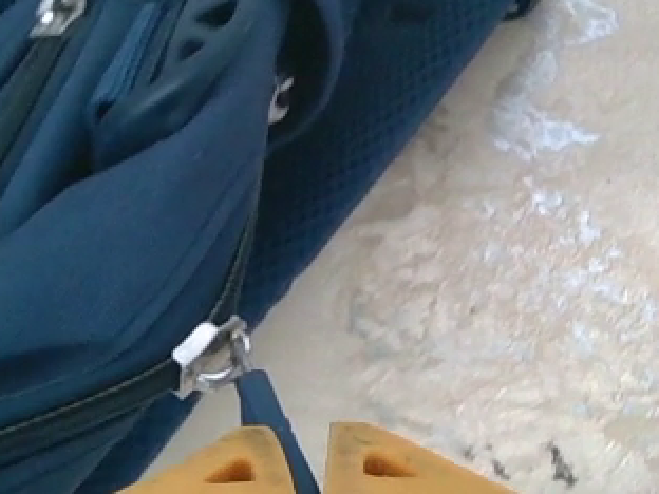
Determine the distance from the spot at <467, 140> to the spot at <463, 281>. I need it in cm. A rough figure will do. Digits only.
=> 4
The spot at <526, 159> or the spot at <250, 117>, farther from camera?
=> spot at <526, 159>
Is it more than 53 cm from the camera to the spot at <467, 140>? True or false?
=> false
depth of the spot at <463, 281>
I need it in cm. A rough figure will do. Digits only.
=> 25
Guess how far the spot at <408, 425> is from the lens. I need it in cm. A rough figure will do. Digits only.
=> 24
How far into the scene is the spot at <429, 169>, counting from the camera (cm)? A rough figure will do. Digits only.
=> 26
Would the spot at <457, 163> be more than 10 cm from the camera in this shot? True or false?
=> true
